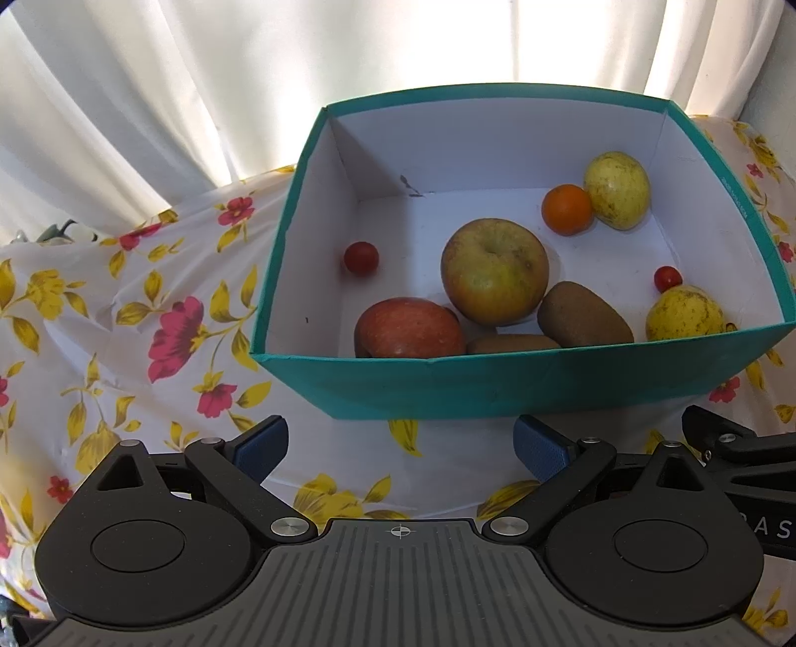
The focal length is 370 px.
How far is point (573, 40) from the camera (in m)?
0.26
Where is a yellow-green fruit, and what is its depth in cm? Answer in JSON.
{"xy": [615, 182], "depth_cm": 23.5}
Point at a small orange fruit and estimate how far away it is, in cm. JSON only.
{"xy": [567, 214], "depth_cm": 25.3}
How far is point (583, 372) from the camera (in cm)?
14.9
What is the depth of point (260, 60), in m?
0.25
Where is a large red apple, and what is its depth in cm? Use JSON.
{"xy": [402, 326], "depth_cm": 20.0}
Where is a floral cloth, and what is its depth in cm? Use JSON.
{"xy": [125, 335], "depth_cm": 30.0}
